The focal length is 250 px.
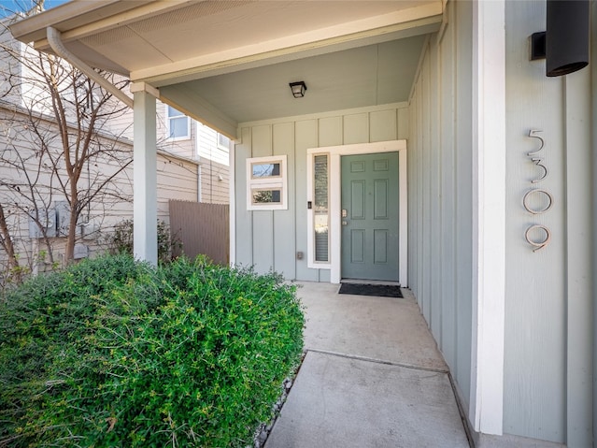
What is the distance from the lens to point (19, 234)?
310 centimetres

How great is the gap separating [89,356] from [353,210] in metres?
3.42

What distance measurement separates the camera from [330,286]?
3.70m

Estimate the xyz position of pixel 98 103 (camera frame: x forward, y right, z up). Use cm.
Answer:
(316, -252, 152)

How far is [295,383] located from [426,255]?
5.49ft

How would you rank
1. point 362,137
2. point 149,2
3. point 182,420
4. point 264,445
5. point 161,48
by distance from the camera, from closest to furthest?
point 182,420, point 264,445, point 149,2, point 161,48, point 362,137

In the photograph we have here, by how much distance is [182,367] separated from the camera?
877mm

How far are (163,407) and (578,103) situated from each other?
1986 millimetres

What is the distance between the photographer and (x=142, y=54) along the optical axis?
2.39m

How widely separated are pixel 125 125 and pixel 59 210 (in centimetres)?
368

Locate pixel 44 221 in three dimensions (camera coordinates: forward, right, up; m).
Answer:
(3.29, -3.35, 0.04)

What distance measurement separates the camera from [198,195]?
6.31m

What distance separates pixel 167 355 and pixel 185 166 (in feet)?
19.0

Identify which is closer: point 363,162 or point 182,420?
point 182,420

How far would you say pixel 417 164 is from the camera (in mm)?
2870

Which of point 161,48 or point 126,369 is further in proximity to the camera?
point 161,48

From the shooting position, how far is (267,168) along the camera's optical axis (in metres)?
4.22

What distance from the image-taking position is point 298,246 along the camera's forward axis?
4051mm

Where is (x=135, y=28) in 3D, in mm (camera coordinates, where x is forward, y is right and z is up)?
(2052, -1333, 1604)

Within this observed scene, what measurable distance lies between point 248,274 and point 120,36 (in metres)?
2.34

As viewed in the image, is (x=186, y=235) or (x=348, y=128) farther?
(x=186, y=235)

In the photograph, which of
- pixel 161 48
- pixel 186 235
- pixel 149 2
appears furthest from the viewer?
pixel 186 235

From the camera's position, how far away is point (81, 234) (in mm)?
3693
